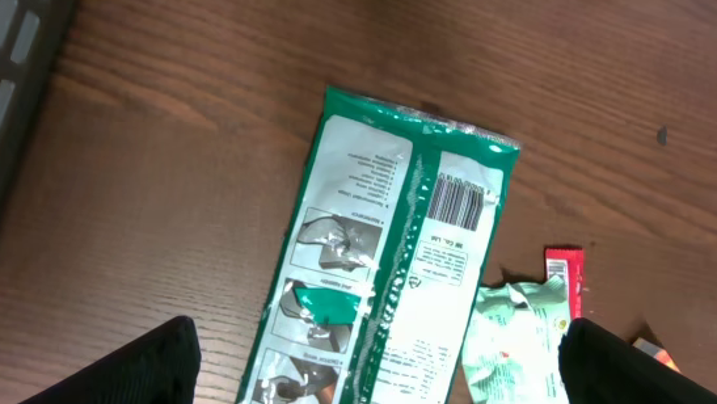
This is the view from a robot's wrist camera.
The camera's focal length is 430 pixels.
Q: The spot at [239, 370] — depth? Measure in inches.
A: 11.2 inches
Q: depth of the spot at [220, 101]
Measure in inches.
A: 11.2 inches
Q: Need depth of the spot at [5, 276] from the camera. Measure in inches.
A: 10.4 inches
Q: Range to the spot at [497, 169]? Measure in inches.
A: 11.6 inches
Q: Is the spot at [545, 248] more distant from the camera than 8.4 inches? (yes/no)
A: yes
